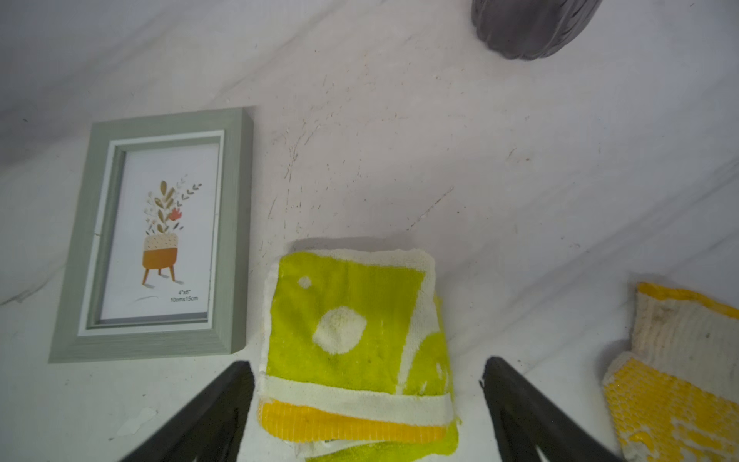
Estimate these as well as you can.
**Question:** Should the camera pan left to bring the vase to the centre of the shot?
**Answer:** no

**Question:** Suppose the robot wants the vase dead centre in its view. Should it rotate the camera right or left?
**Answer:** right

